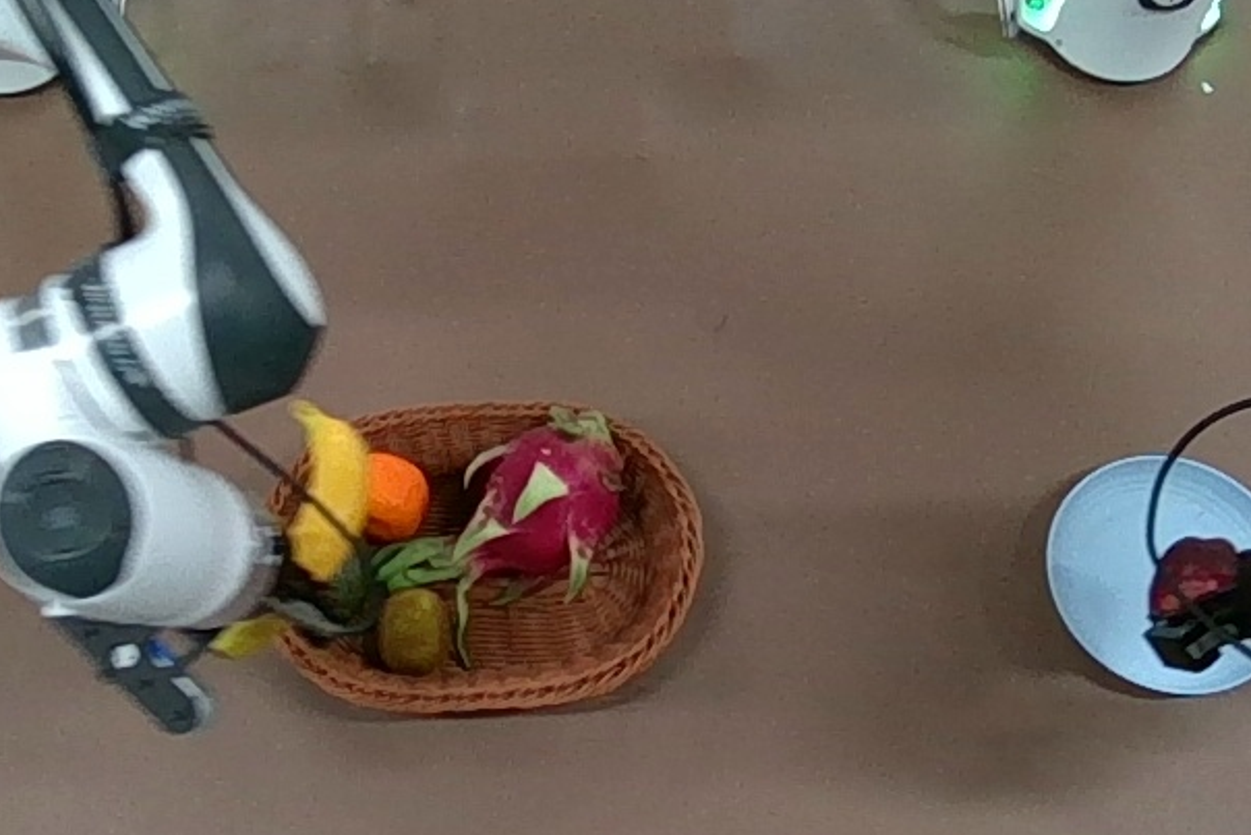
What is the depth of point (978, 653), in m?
1.09
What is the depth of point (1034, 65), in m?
1.29
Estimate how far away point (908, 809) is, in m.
1.05
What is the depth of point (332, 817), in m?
1.05
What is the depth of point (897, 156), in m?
1.26
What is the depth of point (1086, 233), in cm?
122.4
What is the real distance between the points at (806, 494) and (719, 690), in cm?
18.5
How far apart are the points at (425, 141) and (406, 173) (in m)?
0.04
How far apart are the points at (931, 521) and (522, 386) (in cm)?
36.1
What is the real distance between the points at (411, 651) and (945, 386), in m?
0.51
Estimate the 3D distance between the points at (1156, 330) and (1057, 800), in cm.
42.7
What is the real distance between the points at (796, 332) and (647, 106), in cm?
26.2
